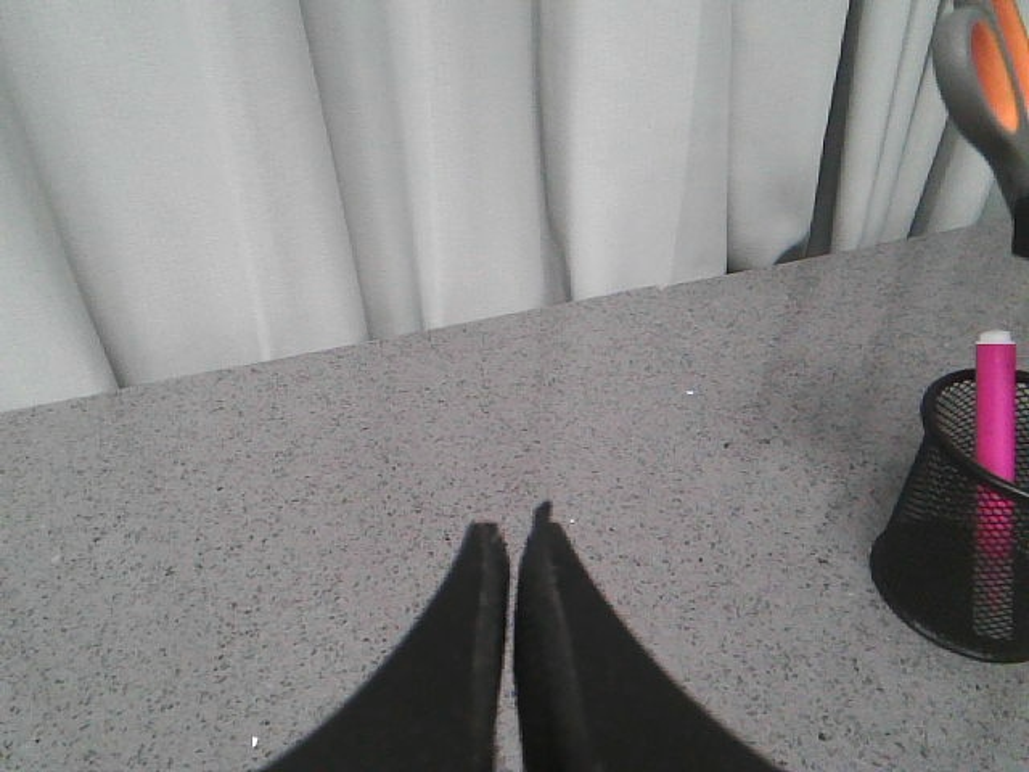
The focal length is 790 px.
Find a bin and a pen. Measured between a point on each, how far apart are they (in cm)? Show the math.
Bin: pixel (963, 533), depth: about 32.4 cm
Pen: pixel (996, 422), depth: about 33.7 cm
Difference across the image: about 4.8 cm
Depth difference = 33.7 - 32.4 = 1.3 cm
Distance = sqrt(difference across the image^2 + depth difference^2) = sqrt(4.8^2 + 1.3^2) = 5.0 cm
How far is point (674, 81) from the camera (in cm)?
49.9
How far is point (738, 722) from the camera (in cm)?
31.9
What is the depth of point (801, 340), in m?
0.540
